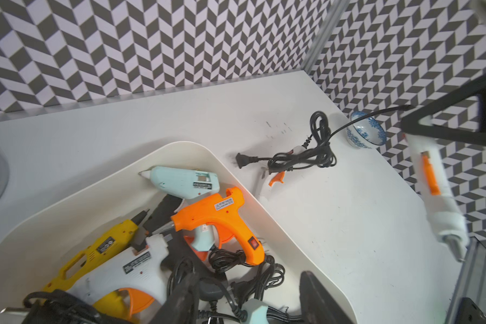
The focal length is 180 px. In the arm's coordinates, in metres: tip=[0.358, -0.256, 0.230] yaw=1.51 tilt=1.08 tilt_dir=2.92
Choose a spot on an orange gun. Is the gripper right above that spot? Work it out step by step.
Orange gun: at (215, 211)
Spot straight below the gripper: (193, 288)
Gap right in the image: about 0.011 m
Gap up in the image: about 0.080 m
Image right, in the arm's axes = (cos(yaw), sin(yaw)) = (cos(1.51), sin(1.51)) = (0.061, 0.998)
Image up, in the arm's axes = (-sin(yaw), cos(yaw)) = (-0.998, 0.061)
Move = gap right * image right + gap up * image up = 0.011 * (0.061, 0.998) + 0.080 * (-0.998, 0.061) = (-0.079, 0.016) m
Target = tip + move = (0.358, -0.256) + (-0.079, 0.016) = (0.279, -0.240) m
Length of the move = sqrt((-0.079)^2 + 0.016^2) = 0.081 m
Lined up (within 0.02 m)? 0.081 >= 0.02, so no
